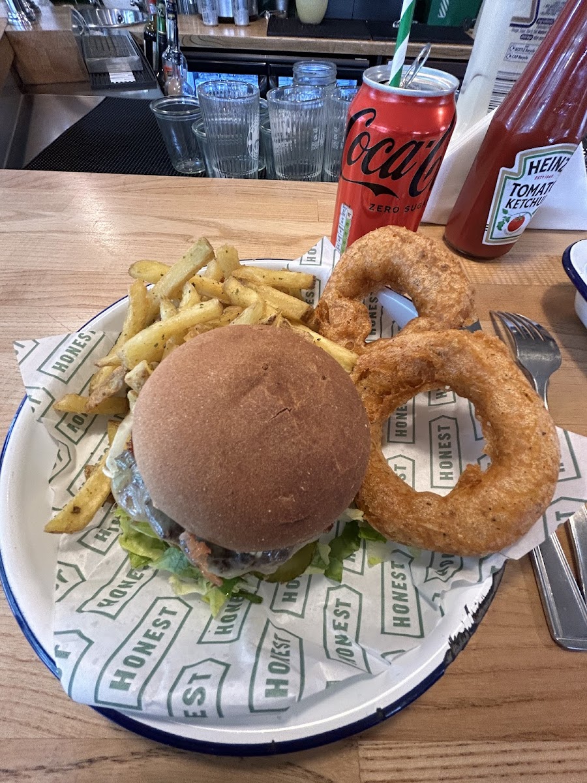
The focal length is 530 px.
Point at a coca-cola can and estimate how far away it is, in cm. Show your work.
Location: (392, 151)
Endpoints: (342, 251), (426, 68)
Apparent span = √((426 - 342)² + (251 - 68)²) = 201 px
Real span ≈ 12.1 cm
Distance from the camera = focal length × real span / apparent span = 530 × 12.1 / 201 = 31.9 cm
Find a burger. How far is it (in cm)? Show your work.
Location: (237, 457)
Endpoints: (143, 564), (326, 353)
Apparent span = √((326 - 143)² + (564 - 353)²) = 279 px
Real span ≈ 10.5 cm
Distance from the camera = focal length × real span / apparent span = 530 × 10.5 / 279 = 19.9 cm
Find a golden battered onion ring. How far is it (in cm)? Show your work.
Location: (503, 431)
Endpoints: (419, 318), (494, 551)
Apparent span = √((494 - 419)² + (551 - 318)²) = 245 px
Real span ≈ 11.0 cm
Distance from the camera = focal length × real span / apparent span = 530 × 11.0 / 245 = 23.8 cm
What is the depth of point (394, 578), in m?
0.237
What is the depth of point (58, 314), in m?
0.354
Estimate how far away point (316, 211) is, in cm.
45.6
